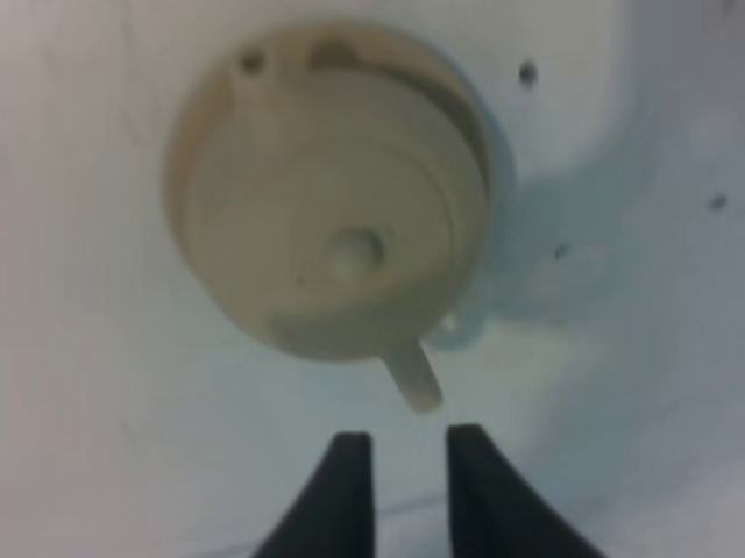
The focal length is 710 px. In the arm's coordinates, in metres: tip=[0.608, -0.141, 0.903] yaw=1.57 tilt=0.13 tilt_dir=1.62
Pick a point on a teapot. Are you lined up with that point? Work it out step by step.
Teapot: pixel (332, 221)
Where the gripper would land: (340, 287)
Error right in the image ≈ -0.001 m
Error up in the image ≈ 0.017 m
Image right, in the arm's axes = (cos(yaw), sin(yaw)) = (cos(1.57), sin(1.57)) = (0.001, 1.000)
Image up, in the arm's axes = (-sin(yaw), cos(yaw)) = (-1.000, 0.001)
Move = error right · image right + error up · image up = -0.001 · (0.001, 1.000) + 0.017 · (-1.000, 0.001) = (-0.017, -0.001) m
New position = tip + move = (0.608, -0.141) + (-0.017, -0.001) = (0.591, -0.142) m
Length of the move = √((-0.017)² + (-0.001)²) = 0.017 m
Lined up (within 0.02 m)? 0.017 < 0.02, so yes
